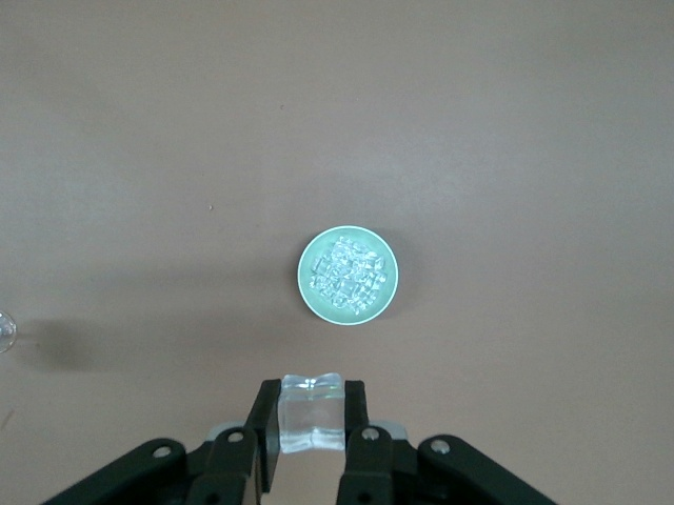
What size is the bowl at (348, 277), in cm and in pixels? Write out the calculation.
Physical size ~ 13.7 cm
Edges: (312, 311), (383, 240)
Size in the image = sqrt((383 - 312)**2 + (311 - 240)**2) = 100 px
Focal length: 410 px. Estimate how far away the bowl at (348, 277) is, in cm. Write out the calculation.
Depth = focal length * physical size / size in the image = 410 * 13.7 / 100 = 56.2 cm
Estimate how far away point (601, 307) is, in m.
0.598
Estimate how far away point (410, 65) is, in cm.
57.0
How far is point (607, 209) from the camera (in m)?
0.586
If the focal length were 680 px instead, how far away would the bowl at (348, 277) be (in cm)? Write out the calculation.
Depth = focal length * physical size / size in the image = 680 * 13.7 / 100 = 93.2 cm
